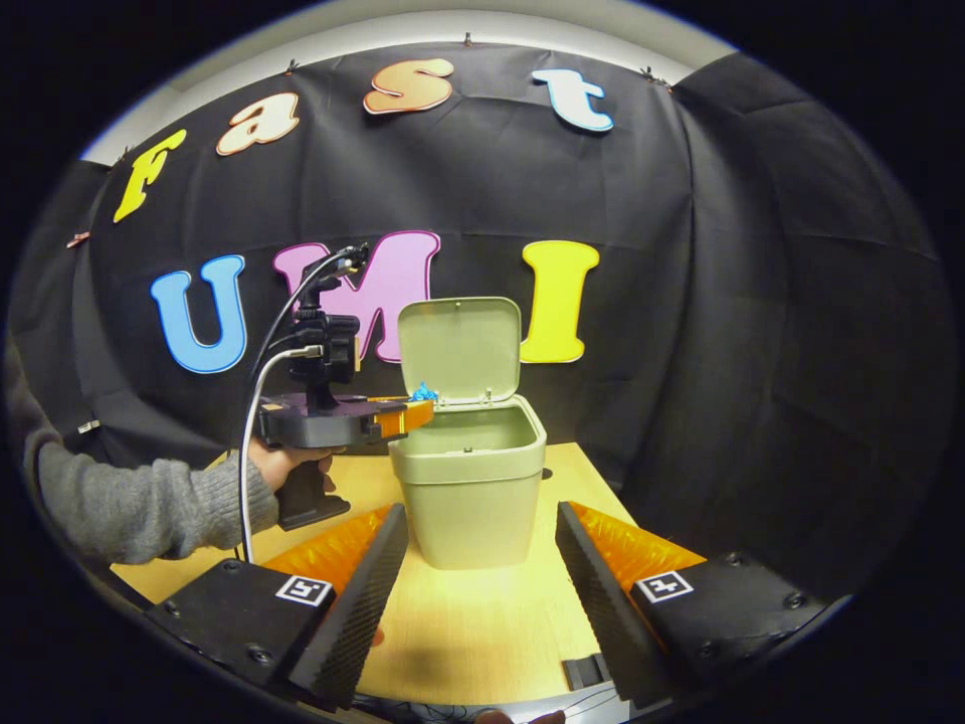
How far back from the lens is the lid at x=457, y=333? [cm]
49.4 cm.
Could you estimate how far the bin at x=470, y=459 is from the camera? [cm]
35.7 cm.
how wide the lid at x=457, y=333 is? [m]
0.188 m.
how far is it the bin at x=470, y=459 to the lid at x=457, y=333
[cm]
22.8 cm.
